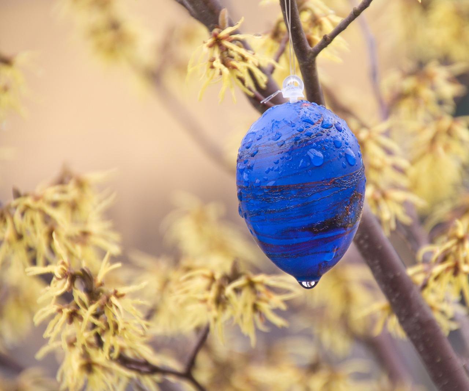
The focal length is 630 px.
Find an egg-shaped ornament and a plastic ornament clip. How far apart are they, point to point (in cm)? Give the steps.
Egg-shaped ornament: pixel (300, 187), depth ≈ 19.9 cm
Plastic ornament clip: pixel (289, 90), depth ≈ 21.3 cm
Difference in the image plane ≈ 3.3 cm
Depth difference = 21.3 − 19.9 = 1.4 cm
Total distance = √(difference in the image plane² + depth difference²) = √(3.3² + 1.4²) = 3.6 cm
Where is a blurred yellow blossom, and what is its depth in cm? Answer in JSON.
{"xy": [235, 298], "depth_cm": 24.8}
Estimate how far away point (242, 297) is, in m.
0.248
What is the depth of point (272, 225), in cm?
20.3
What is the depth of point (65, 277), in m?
0.227
